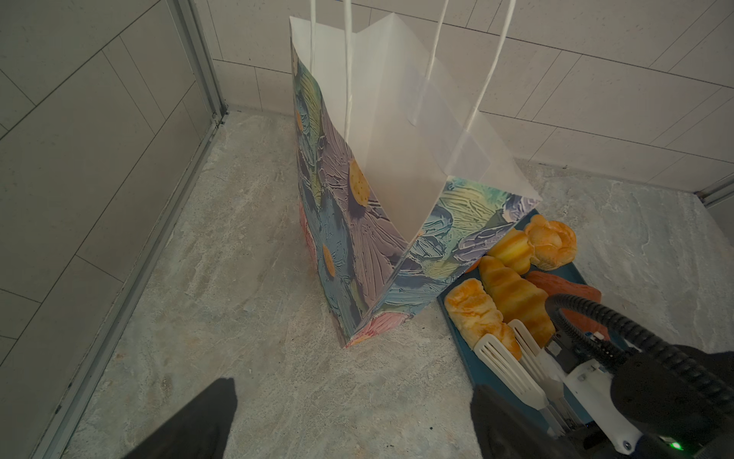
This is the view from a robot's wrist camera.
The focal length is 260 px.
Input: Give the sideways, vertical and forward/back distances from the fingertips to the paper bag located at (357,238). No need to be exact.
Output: 0 inches to the right, 0 inches up, 4 inches forward.
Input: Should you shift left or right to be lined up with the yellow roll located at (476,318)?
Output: Right.
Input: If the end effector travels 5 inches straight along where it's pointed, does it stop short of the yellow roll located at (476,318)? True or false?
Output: True.
